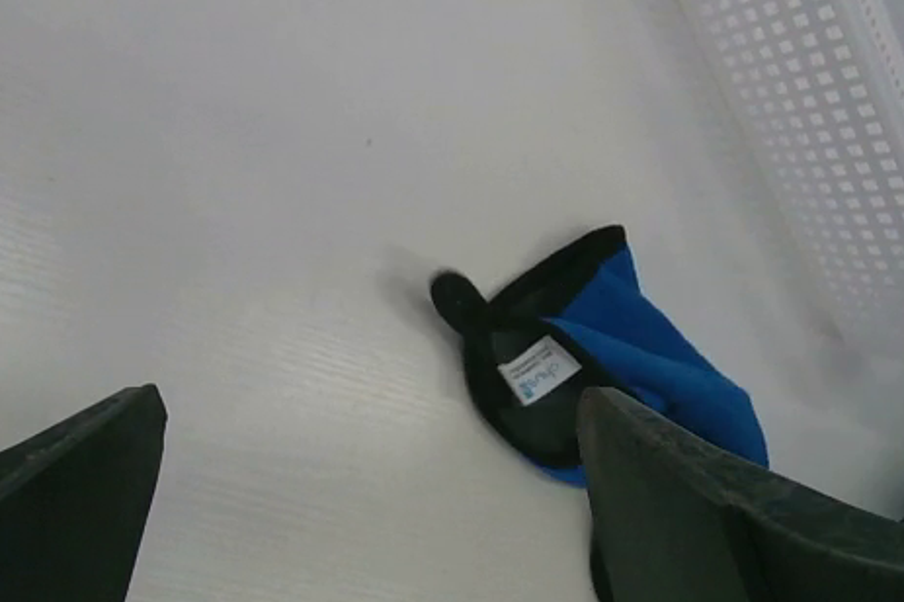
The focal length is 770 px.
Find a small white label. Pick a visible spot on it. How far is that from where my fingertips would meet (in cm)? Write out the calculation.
Where the fingertips would meet: at (369, 403), depth ≈ 14.9 cm
Small white label: at (543, 366), depth ≈ 34.6 cm
Ahead = object depth - fingertip depth = 34.6 - 14.9 = 19.7 cm
Right of the fingertips ≈ 7.1 cm
Down from the fingertips ≈ 0.5 cm
Straight-line distance = sqrt(ahead^2 + right^2 + down^2) = sqrt(19.7^2 + 7.1^2 + 0.5^2) = 20.9 cm
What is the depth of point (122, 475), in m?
0.13
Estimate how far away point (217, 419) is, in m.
0.29
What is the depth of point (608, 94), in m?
0.41
